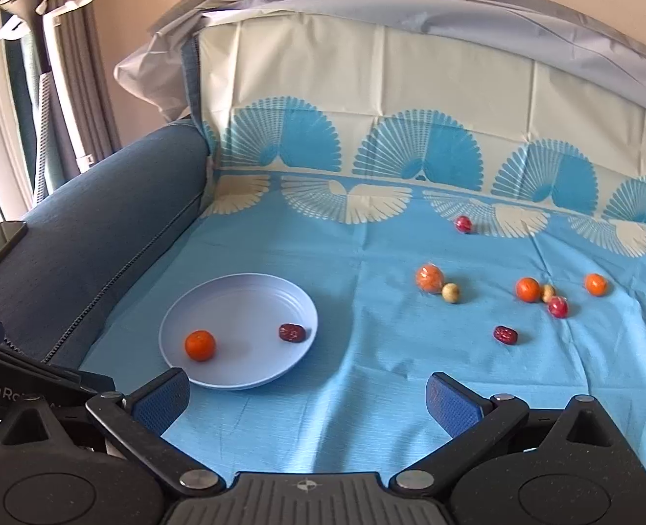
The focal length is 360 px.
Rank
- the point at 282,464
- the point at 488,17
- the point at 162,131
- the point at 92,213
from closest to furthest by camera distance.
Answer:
the point at 282,464 < the point at 92,213 < the point at 488,17 < the point at 162,131

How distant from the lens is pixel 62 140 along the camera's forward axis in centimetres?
80.8

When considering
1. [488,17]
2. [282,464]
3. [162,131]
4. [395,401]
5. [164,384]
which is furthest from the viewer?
[162,131]

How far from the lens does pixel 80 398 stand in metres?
0.117

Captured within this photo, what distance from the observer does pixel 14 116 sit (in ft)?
2.346

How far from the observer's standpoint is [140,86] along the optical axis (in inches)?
28.76

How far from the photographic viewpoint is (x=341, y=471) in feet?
0.983

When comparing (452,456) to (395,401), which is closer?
(452,456)

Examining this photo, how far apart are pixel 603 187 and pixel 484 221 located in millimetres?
348

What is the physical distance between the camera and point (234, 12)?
639mm

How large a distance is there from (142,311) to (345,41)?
0.626m

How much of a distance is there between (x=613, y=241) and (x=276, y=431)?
2.430 ft

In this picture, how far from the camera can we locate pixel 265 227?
2.186 feet

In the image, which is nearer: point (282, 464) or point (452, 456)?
point (452, 456)

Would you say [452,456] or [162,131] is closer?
[452,456]

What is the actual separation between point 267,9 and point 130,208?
491 millimetres

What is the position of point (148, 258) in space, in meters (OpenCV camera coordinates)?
(-0.295, -0.011, 0.572)

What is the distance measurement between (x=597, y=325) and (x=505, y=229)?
0.265 metres

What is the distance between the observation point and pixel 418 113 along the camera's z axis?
0.686 metres

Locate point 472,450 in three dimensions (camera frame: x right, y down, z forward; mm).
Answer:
(32, 39, 65)

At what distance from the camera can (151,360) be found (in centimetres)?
40.2

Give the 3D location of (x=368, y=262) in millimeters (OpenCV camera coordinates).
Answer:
(71, -1, 572)

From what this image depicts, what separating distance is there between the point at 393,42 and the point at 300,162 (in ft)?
1.069
